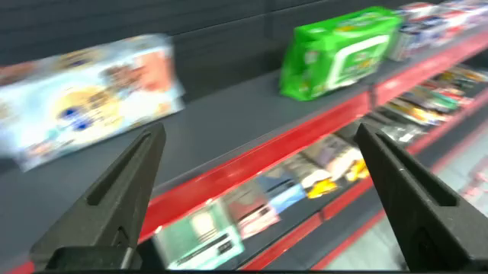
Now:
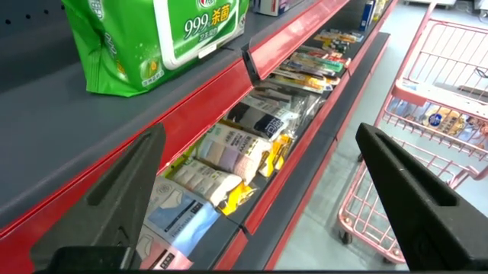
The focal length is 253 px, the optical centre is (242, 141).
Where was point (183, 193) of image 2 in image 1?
[283, 171]
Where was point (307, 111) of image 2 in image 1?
[403, 137]
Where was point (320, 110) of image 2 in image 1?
[418, 141]
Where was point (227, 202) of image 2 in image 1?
[313, 188]
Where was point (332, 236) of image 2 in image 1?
[395, 260]
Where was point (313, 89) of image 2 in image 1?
[414, 119]
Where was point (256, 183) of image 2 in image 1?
[340, 182]
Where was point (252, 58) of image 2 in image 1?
[375, 92]
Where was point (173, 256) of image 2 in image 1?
[267, 210]
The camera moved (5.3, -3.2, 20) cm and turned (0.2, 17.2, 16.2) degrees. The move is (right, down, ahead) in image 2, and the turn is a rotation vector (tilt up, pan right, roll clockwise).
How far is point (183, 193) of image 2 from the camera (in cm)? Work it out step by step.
Same point in image 1: (283, 171)
Lens distortion: small
With the camera's turn undone = (283, 171) rotated by (-0.2, -17.2, -16.2) degrees = (214, 170)
Shift in x = 214 - 183 = 31 px
Pixels from centre = 214 - 242 = -28 px
Depth = (focal length × move right - pixels from centre × move ahead) / shift = (253 × 5.3 - (-28) × 20) / 31 = (1340.9 - (-560)) / 31 = 1900.9 / 31 = 61.3 cm
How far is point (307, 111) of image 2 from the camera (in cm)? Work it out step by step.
Same point in image 1: (403, 137)
Lens distortion: small
With the camera's turn undone = (403, 137) rotated by (-0.2, -17.2, -16.2) degrees = (306, 109)
Shift in y = 109 - 111 = -2 px, too small to triangulate
Estimated depth ≈ 85.2 cm
